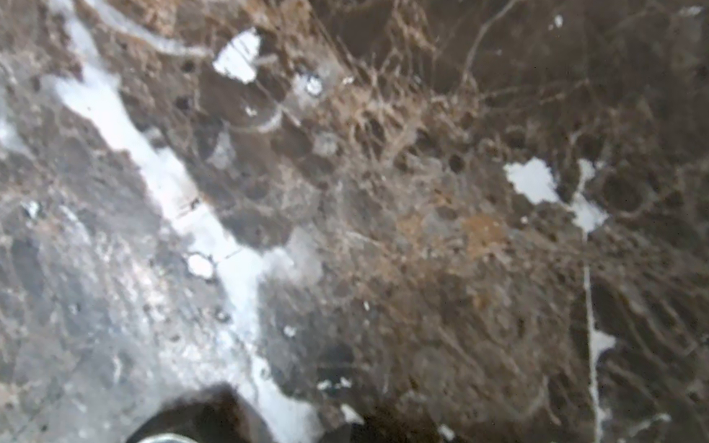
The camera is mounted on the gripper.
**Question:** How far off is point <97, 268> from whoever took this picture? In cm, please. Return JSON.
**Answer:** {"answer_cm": 10.1}

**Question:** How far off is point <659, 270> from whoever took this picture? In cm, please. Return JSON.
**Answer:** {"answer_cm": 9.5}

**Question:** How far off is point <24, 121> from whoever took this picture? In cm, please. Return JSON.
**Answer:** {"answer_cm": 10.1}

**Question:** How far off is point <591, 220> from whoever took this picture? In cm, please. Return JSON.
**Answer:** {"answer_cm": 9.5}

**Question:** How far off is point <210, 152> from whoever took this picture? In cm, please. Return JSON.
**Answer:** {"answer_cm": 9.9}

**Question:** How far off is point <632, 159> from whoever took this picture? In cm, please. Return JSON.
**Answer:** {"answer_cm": 9.5}

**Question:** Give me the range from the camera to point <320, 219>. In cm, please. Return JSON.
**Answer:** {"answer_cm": 9.8}

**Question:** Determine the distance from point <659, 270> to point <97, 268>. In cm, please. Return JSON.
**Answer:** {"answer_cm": 11.3}

